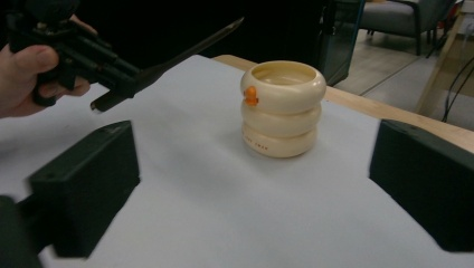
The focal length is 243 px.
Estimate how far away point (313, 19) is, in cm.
140.6
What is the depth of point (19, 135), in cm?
37.6
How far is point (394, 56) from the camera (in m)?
2.692
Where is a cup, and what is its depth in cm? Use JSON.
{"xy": [282, 112], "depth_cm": 27.1}
